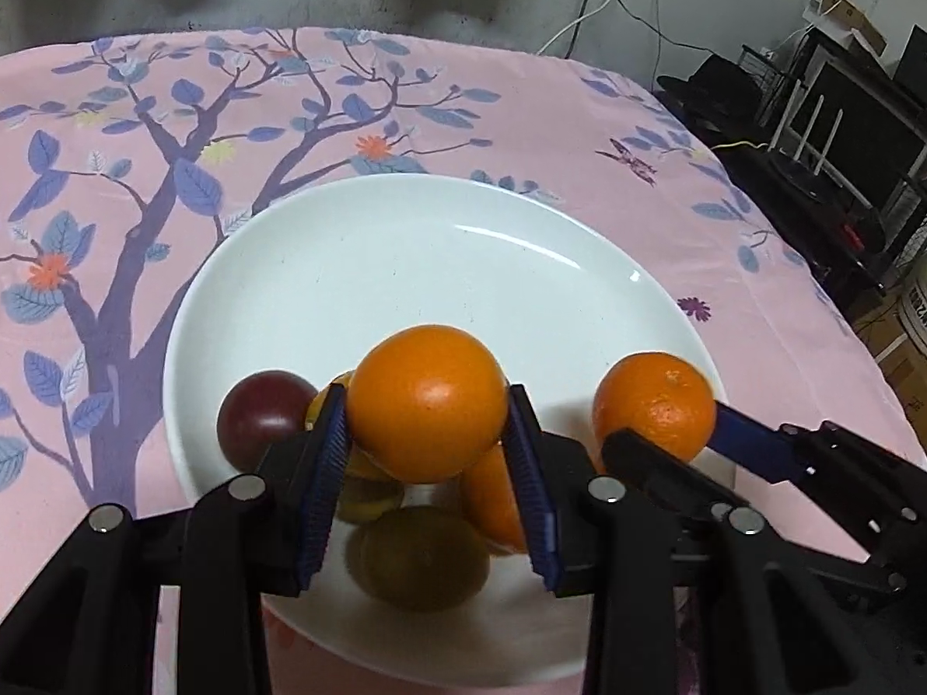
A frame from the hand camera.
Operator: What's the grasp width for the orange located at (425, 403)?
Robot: roughly 37 millimeters
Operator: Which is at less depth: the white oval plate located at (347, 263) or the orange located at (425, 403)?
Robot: the orange
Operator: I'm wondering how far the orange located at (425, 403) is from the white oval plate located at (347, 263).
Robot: roughly 152 millimeters
